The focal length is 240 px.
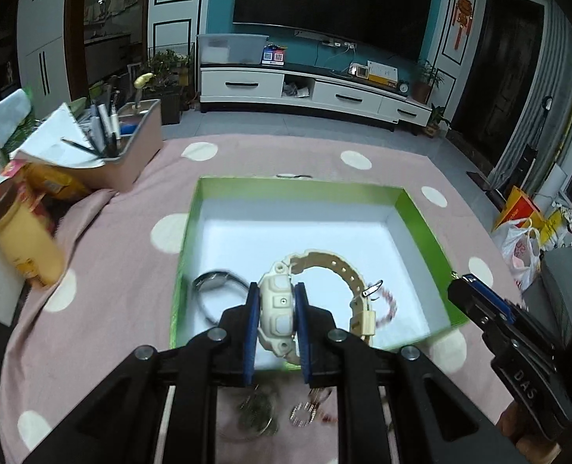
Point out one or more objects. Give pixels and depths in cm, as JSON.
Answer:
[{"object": "black watch", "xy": [217, 288], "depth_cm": 24.4}, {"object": "cream watch", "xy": [276, 315], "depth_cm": 10.0}, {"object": "green box", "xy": [183, 253], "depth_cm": 18.8}, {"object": "pink spotted cloth", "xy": [119, 253], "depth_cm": 24.8}]

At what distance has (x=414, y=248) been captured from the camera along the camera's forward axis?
0.285 m

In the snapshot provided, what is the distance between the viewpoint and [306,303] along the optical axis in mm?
100

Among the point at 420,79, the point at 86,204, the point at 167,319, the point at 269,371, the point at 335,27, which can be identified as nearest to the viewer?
the point at 269,371

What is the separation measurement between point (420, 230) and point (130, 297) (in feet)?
1.161

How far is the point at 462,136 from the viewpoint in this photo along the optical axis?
2.115 metres

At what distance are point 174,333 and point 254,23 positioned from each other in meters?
2.001

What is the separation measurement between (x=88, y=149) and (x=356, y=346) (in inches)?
15.03

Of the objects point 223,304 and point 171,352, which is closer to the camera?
point 171,352

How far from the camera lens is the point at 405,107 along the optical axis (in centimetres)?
172.4

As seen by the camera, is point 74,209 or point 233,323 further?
point 74,209

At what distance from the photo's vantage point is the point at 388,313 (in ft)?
0.820

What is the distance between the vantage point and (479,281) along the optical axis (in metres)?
0.140

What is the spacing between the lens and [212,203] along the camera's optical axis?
28.4 cm

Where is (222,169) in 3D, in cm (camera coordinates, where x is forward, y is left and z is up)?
(39.3, 10.9, 10.7)

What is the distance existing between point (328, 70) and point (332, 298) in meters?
1.972

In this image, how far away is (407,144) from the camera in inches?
70.22

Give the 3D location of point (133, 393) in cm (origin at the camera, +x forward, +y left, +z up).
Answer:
(4.5, 4.2, -4.6)
